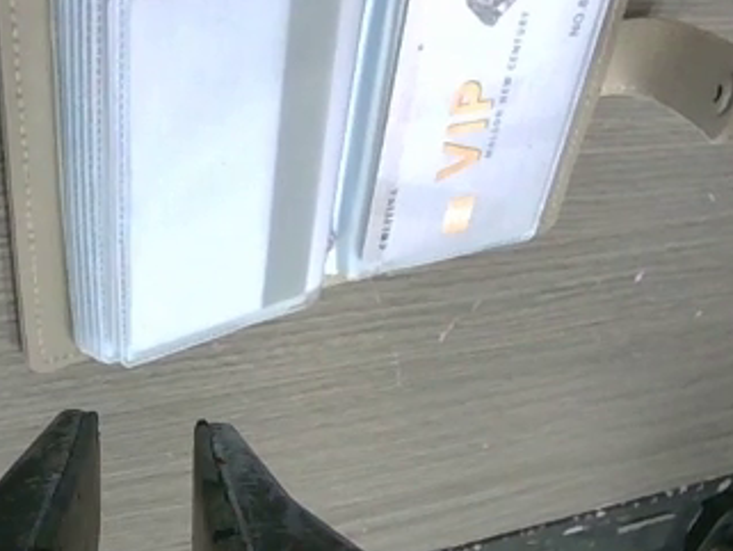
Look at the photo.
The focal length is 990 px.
the spot at pixel x=33, y=165 camera distance ... 0.20m
the spot at pixel x=615, y=21 camera distance ... 0.26m
the spot at pixel x=492, y=446 camera distance ... 0.37m
the spot at pixel x=492, y=451 camera distance ... 0.38m
the spot at pixel x=517, y=501 camera distance ... 0.41m
the spot at pixel x=357, y=10 camera distance ... 0.21m
camera range to the spot at pixel x=67, y=261 ... 0.21m
the spot at pixel x=615, y=21 distance from the spot at pixel x=67, y=261 ... 0.15m
